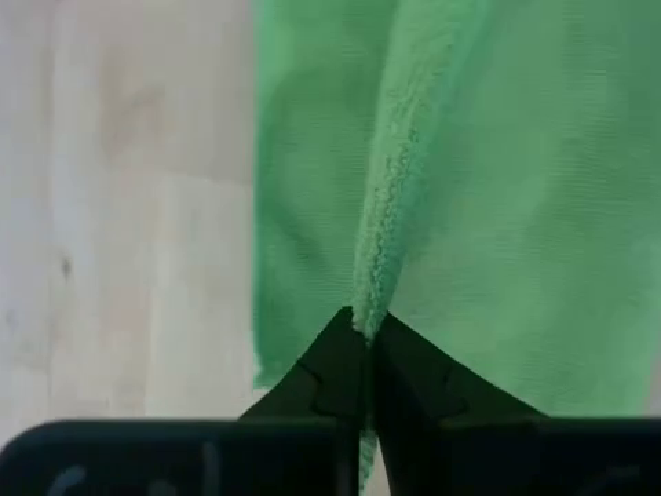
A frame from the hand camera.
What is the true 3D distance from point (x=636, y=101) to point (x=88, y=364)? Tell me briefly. They're about 237 millimeters apart.
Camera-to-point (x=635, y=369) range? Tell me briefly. Depth: 165 millimeters.
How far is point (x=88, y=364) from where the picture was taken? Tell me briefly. I'd estimate 197 millimeters.
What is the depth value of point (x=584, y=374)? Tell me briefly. 166 millimeters from the camera.
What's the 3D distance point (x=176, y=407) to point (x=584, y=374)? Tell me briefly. Just about 168 millimeters.
